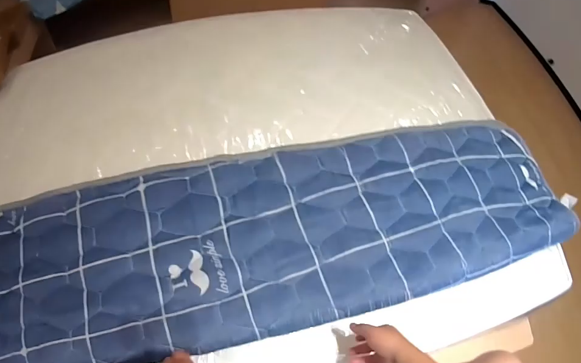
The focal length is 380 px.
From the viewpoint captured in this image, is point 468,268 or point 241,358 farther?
point 468,268

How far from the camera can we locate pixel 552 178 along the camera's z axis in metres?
1.57

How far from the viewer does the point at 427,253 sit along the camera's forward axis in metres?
0.74

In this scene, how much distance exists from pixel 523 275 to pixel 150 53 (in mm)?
1198

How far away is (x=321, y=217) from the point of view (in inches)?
30.37

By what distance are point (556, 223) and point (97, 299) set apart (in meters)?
1.09

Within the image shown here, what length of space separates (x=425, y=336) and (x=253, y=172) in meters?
0.57

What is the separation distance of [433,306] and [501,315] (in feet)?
0.62

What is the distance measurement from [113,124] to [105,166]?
124 mm

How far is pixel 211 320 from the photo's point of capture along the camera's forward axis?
62.5cm

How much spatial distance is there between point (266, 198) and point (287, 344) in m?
0.30

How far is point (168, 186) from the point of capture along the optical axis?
765 mm

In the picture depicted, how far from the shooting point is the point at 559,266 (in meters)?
0.81

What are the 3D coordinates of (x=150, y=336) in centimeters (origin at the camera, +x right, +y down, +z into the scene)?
(-25.1, 26.5, 58.9)

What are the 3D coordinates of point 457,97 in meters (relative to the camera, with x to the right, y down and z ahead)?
(0.502, -0.273, 1.052)

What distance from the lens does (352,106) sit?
0.98m

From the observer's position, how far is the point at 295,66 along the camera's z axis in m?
1.03

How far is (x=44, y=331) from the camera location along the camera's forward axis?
1.812 ft

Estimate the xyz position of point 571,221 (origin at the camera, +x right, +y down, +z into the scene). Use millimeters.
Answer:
(788, 69, 837)
